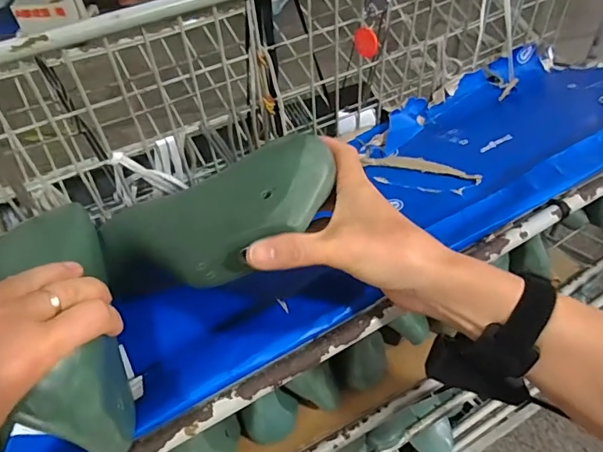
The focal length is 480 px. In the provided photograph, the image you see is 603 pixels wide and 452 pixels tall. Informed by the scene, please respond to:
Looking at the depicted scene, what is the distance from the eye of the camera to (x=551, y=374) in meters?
0.300

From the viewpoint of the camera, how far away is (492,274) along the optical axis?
0.305m

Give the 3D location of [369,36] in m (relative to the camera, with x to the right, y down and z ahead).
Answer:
(0.078, -0.218, 0.549)

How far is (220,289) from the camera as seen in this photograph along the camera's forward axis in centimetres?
46.8

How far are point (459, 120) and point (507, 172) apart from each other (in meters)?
0.206

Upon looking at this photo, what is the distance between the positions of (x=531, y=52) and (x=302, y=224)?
0.630 meters

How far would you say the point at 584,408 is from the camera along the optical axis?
295 mm

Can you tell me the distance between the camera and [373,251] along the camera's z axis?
0.992 feet

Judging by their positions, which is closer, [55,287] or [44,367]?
[44,367]

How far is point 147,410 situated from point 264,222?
0.528 ft

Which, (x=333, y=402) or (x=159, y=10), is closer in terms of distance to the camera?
(x=159, y=10)

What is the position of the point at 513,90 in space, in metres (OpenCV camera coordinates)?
(0.323, -0.207, 0.720)

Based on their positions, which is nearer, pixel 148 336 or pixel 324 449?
pixel 148 336

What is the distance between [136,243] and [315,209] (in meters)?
0.170

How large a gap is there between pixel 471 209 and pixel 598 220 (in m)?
0.343

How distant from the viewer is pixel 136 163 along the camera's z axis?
0.528m

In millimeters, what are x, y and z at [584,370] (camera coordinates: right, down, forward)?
(174, 89, 290)

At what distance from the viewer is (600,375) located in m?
0.287

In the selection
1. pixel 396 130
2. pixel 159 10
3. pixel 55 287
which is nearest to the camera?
pixel 55 287

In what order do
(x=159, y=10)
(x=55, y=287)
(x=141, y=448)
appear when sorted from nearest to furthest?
(x=55, y=287), (x=141, y=448), (x=159, y=10)

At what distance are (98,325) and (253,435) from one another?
1.044 feet

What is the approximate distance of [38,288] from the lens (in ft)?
0.925

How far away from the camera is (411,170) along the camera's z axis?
573mm
